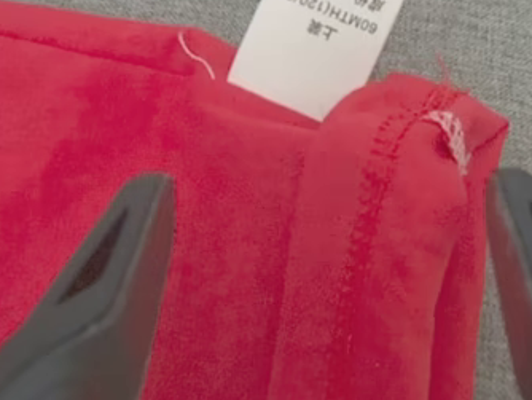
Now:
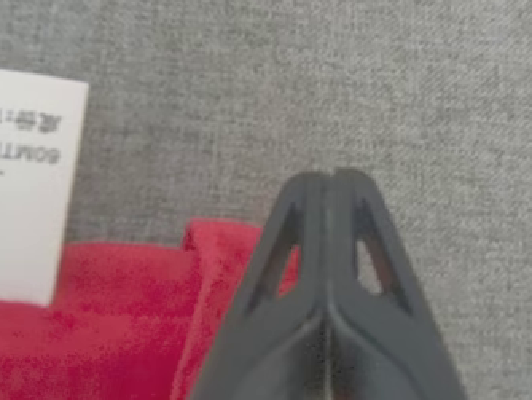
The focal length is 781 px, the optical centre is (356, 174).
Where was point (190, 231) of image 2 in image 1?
[475, 81]
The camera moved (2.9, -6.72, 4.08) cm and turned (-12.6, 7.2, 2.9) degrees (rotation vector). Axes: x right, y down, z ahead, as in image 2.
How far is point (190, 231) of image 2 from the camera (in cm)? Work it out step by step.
In image 1: (475, 81)
Lens distortion: small
With the camera's turn undone = (475, 81) rotated by (12.6, -7.2, -2.9) degrees = (370, -103)
Disparity in y = -103 - 231 = -334 px
Pixels from centre = -103 - 174 = -277 px
Depth = (focal length * move down - pixels from centre * move ahead) / disparity = (781 * (-6.72) - (-277) * 4.08) / (-334) = (-5248.32 - (-1130.16)) / (-334) = -4118.16 / (-334) = 12.3 cm
